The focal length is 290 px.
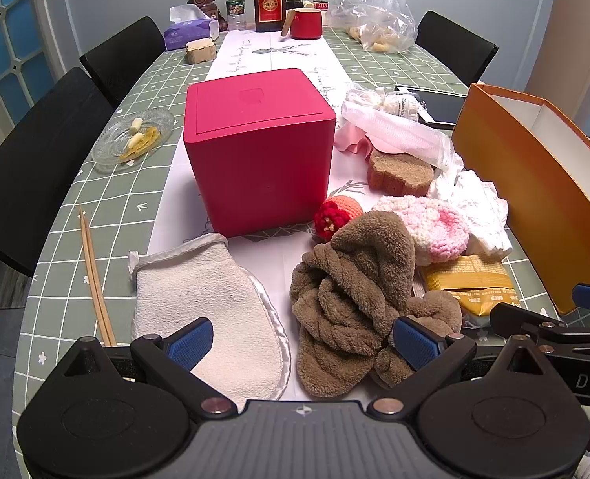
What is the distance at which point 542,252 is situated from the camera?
25.2 cm

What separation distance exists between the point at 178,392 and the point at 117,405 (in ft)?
0.056

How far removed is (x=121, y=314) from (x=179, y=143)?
26.1 centimetres

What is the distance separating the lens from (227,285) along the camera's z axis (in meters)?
0.240

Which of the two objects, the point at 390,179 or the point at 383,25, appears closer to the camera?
the point at 390,179

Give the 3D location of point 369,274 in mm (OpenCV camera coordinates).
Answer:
(50, 23, 191)

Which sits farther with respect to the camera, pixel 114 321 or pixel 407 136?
pixel 407 136

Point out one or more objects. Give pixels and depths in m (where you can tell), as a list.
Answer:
- glass dish (109, 147)
- crumpled brown towel (357, 295): 0.190 m
- red cube box (259, 149): 0.218 m
- cream bath mitt (207, 299): 0.234 m
- open orange box (537, 176): 0.241 m
- red-orange knitted ball (335, 214): 0.251 m

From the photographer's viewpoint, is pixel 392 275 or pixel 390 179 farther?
pixel 390 179

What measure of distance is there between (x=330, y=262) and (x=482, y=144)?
0.289 metres

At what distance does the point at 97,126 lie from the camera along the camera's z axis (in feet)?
1.490

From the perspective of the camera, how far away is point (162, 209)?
12.54 inches

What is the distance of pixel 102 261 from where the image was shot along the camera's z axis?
27.7cm

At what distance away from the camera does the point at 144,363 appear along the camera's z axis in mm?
77

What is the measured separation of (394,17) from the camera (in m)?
0.579

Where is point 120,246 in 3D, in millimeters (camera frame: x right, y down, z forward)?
(-196, 7, 287)

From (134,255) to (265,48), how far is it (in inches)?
26.09

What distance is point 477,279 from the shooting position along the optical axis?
0.217 metres
